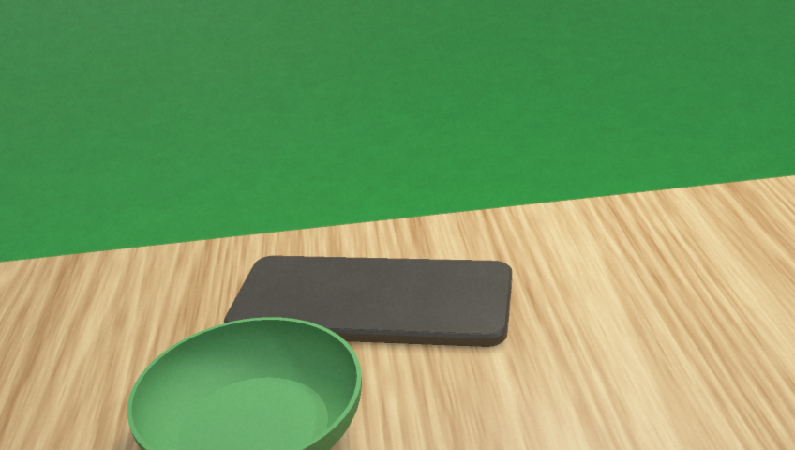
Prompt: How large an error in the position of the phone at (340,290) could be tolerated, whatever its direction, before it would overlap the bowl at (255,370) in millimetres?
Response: 24 mm

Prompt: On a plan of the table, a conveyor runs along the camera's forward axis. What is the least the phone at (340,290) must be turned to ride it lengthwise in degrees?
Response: 79°

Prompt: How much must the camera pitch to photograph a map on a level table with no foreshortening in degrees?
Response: 61°

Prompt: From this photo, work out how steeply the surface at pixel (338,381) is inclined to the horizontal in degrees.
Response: 47°

